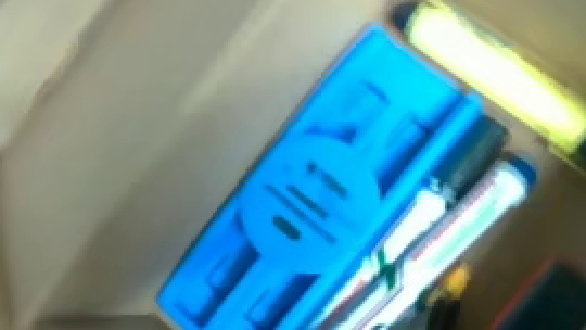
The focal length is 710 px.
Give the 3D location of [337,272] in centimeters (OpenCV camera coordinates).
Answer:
(1.6, 4.1, 26.8)

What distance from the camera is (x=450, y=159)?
279 millimetres

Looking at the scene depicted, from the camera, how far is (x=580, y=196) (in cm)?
28.1

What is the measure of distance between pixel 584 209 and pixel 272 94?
5.03 inches

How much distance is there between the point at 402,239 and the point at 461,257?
2.8 centimetres

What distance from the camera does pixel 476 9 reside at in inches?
11.37

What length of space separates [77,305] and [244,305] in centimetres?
7.2

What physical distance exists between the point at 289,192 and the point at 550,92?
102 millimetres

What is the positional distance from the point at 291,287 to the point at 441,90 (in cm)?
9.7

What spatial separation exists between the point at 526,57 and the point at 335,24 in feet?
0.273

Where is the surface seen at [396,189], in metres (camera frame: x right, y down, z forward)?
(0.038, 0.010, 0.273)

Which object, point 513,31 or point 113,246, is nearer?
point 113,246

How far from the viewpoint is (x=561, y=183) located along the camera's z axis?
28.3 centimetres

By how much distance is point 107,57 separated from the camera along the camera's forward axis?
28.2cm

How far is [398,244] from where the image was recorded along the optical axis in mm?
273

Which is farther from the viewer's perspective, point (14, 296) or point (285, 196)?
point (285, 196)

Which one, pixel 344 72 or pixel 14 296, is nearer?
pixel 14 296

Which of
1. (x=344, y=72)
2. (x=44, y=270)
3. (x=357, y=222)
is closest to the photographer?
(x=44, y=270)

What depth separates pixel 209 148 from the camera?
0.793 feet

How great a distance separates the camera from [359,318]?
263 mm

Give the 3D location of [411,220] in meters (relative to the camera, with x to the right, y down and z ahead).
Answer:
(0.044, 0.022, 0.275)

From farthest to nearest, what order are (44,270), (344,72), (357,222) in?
(344,72), (357,222), (44,270)

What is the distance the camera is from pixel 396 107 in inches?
11.35
